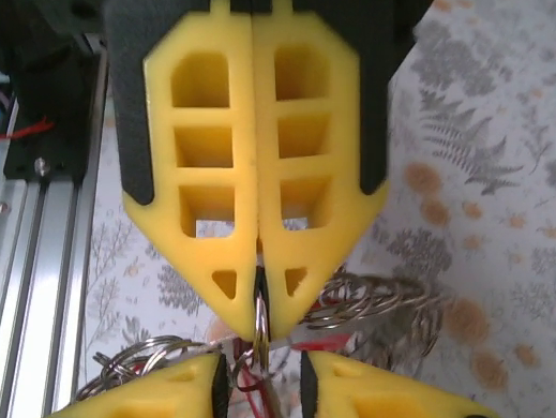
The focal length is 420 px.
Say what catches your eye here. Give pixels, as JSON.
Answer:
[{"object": "thin metal keyring", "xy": [263, 329]}]

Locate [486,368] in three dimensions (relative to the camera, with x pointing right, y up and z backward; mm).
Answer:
(165, -126, -335)

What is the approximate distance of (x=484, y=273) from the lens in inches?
15.00

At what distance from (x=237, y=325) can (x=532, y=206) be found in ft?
1.44

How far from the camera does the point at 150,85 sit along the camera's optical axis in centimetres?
7.4

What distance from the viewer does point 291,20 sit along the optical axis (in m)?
0.07

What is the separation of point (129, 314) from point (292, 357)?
0.13m

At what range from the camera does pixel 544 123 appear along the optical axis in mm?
500

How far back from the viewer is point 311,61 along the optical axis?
8.0 centimetres

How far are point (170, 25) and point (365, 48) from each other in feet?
0.12

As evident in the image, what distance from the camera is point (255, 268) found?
8.2 cm

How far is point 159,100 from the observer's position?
0.07 metres

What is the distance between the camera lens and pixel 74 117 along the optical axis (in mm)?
411

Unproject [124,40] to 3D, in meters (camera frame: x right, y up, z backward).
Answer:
(-0.027, 0.030, -0.073)

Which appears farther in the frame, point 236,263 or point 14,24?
point 14,24

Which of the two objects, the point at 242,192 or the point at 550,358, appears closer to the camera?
the point at 242,192

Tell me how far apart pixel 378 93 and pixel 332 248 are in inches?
1.20

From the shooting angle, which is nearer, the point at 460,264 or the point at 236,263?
the point at 236,263
